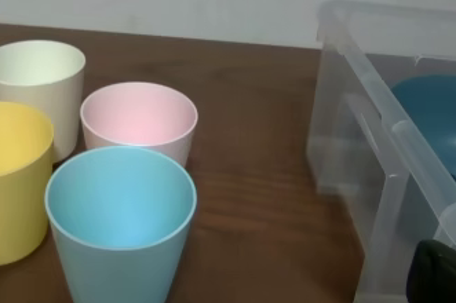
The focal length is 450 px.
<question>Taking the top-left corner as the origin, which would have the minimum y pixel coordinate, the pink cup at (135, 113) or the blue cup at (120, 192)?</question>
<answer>the pink cup</answer>
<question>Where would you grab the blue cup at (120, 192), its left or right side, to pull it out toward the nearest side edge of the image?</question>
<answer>left</answer>
